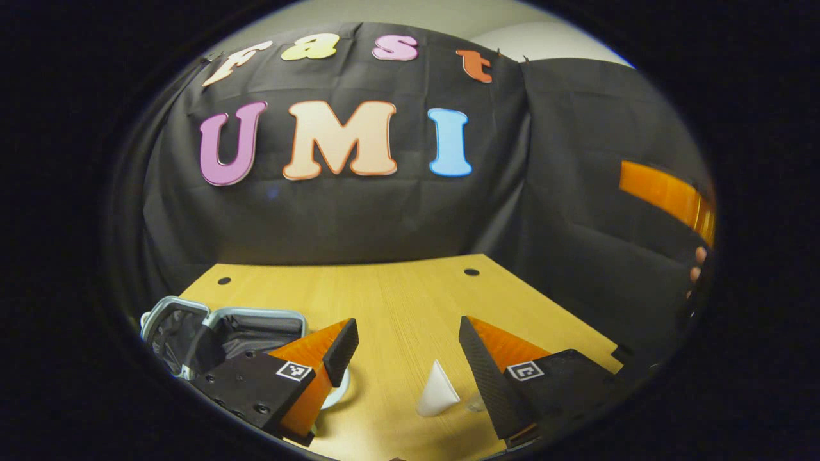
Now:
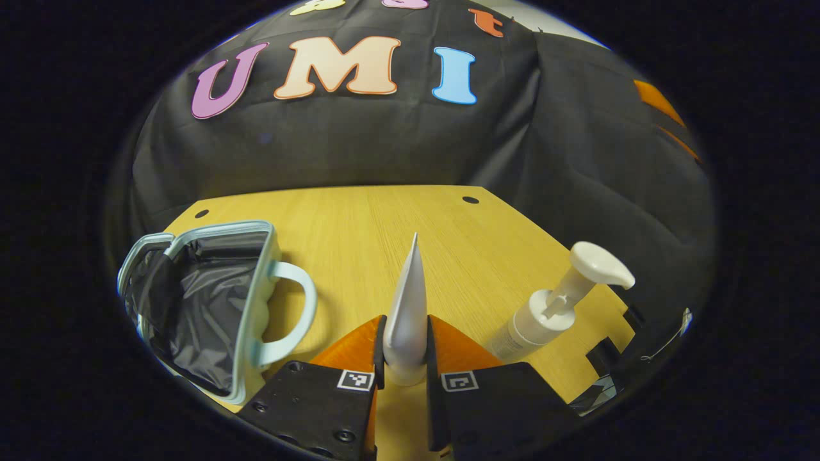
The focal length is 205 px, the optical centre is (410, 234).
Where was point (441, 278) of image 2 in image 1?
[444, 354]
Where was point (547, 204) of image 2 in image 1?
[547, 259]
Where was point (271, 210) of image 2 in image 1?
[292, 288]
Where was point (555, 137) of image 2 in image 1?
[549, 192]
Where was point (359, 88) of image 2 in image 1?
[362, 168]
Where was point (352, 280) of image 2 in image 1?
[371, 359]
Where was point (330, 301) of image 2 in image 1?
[356, 370]
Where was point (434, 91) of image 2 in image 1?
[432, 165]
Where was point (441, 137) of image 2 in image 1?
[441, 212]
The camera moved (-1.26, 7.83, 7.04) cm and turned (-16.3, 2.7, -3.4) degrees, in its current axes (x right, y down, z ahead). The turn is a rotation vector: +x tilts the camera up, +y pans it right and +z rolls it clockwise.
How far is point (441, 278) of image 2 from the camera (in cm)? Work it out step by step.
In image 1: (444, 354)
Lens distortion: too large to triangulate
Depth ≈ 30.2 cm
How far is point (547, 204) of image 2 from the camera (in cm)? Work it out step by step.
In image 1: (547, 259)
Lens distortion: too large to triangulate
Depth ≈ 70.0 cm
